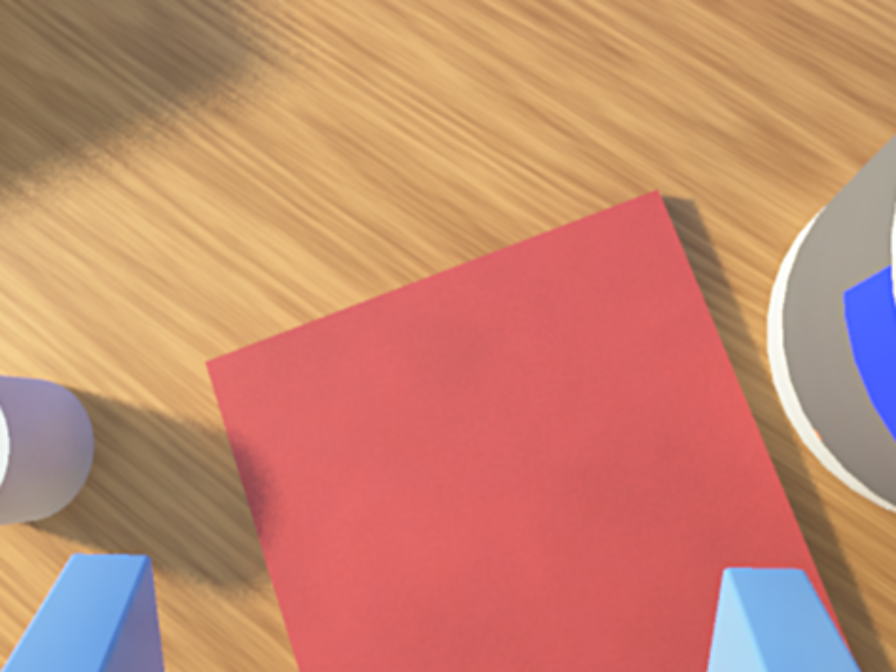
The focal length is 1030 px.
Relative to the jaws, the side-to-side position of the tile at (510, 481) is 1.2 centimetres right.
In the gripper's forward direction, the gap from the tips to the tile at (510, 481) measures 7.6 centimetres.
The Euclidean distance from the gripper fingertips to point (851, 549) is 10.6 centimetres.
